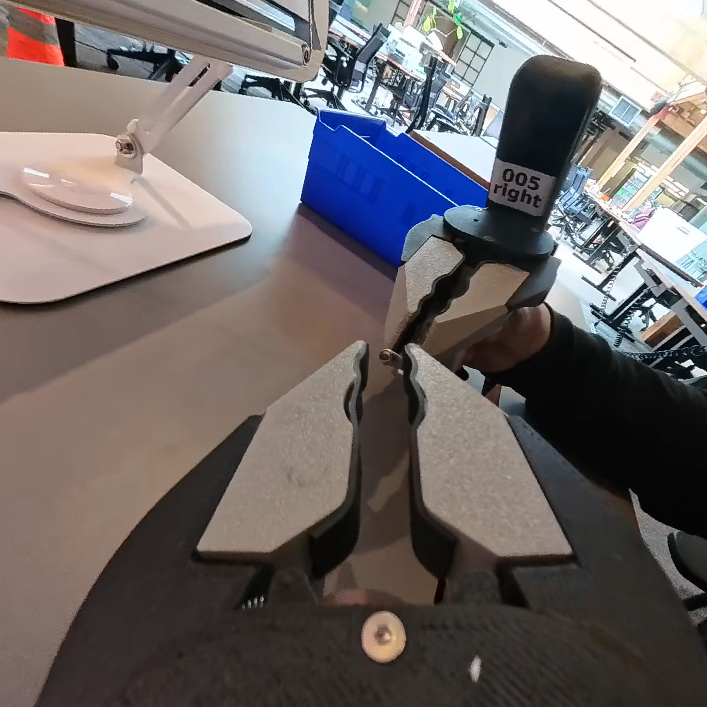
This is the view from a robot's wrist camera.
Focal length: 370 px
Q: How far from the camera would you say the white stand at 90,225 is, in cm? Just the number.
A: 28.9
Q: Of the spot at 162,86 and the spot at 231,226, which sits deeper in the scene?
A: spot at 162,86
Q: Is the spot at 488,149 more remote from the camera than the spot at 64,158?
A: yes
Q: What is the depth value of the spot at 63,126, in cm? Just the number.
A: 37.8
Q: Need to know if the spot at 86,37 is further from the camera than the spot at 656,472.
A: yes
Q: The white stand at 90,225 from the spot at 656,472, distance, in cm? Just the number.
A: 49.8
